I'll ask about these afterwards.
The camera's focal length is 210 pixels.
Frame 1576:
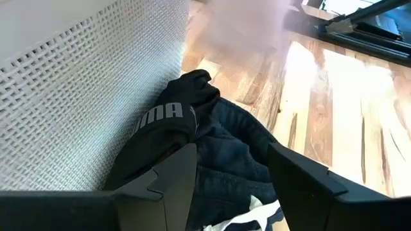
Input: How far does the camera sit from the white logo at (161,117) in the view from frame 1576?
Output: roughly 206 millimeters
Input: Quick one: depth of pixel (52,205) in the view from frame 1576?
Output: roughly 36 millimeters
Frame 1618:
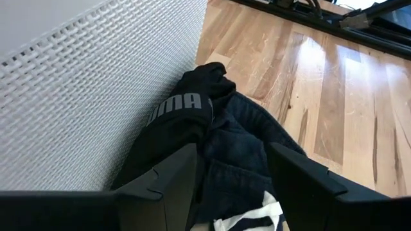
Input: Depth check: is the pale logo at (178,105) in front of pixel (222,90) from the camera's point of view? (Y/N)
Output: Y
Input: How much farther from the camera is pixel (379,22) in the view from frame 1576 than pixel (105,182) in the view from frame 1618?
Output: 381 millimeters
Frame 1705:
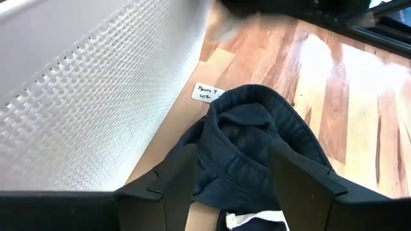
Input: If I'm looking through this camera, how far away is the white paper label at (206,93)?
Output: roughly 343 millimeters
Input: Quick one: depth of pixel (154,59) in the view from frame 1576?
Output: roughly 218 millimeters
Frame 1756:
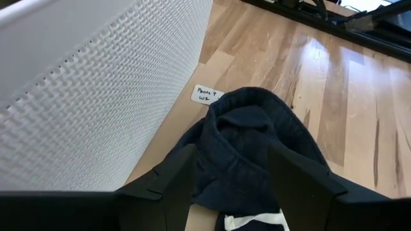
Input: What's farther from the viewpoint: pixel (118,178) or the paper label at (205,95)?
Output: the paper label at (205,95)
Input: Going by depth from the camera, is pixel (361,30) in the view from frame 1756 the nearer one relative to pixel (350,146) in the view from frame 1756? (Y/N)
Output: N
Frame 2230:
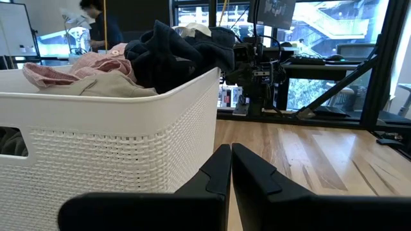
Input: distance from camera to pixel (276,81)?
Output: roughly 896 millimeters
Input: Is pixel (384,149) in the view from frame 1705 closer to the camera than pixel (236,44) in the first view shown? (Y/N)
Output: Y
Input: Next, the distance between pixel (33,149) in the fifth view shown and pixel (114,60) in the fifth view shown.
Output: roughly 197 millimeters
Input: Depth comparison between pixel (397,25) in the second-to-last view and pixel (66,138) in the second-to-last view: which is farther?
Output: pixel (397,25) in the second-to-last view
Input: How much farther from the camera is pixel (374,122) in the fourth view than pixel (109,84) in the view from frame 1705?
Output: 223 millimeters
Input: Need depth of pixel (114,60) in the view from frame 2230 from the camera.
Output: roughly 315 millimeters
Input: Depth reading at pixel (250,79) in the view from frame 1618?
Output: roughly 387 millimeters
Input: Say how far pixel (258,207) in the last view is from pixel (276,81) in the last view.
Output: roughly 901 millimeters
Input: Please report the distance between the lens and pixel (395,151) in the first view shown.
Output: roughly 340 millimeters
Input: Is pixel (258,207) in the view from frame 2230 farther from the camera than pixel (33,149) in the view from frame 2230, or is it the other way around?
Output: pixel (33,149) in the view from frame 2230
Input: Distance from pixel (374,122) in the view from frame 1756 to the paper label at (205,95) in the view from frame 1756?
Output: roughly 305 millimeters
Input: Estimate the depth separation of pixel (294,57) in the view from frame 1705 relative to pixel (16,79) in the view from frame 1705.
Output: roughly 356 millimeters
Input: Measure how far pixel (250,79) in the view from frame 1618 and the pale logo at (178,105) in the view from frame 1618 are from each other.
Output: roughly 220 millimeters
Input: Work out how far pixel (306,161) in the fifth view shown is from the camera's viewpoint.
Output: roughly 494 millimeters
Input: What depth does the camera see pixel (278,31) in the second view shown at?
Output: roughly 504 millimeters
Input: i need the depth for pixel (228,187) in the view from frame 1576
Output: roughly 200 millimeters
